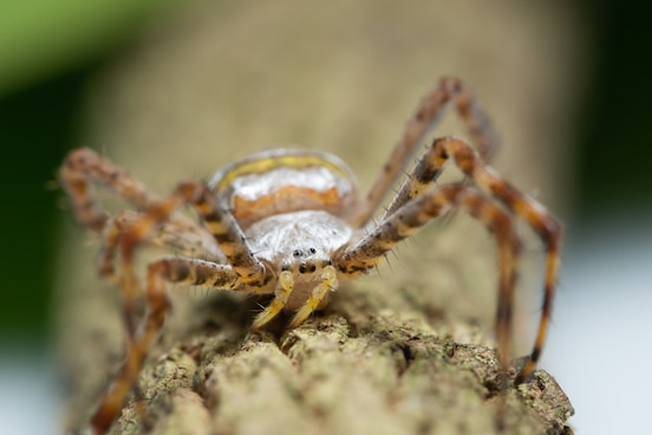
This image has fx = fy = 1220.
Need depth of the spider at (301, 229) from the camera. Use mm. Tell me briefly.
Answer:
Measured from the camera, the spider at (301, 229) is 57 mm away.
